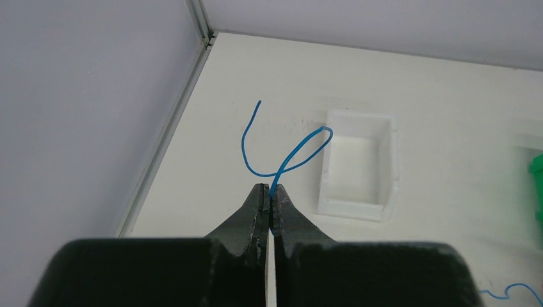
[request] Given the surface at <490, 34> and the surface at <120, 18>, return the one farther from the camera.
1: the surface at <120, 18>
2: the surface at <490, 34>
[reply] 2
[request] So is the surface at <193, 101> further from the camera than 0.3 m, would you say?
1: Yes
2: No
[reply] 1
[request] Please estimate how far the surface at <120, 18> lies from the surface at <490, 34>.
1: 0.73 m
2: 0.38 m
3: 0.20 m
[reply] 1
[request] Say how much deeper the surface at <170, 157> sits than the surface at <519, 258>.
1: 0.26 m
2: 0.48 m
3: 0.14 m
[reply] 3
